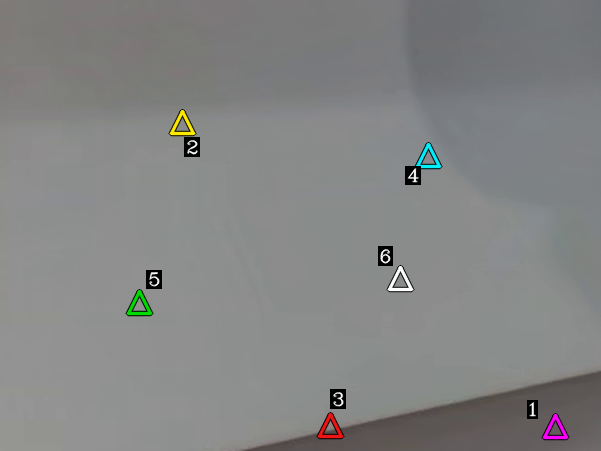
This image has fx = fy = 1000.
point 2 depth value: 265 millimeters
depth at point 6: 319 millimeters
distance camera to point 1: 390 millimeters
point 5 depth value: 284 millimeters
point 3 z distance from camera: 335 millimeters
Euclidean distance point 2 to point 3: 124 millimeters
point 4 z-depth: 301 millimeters
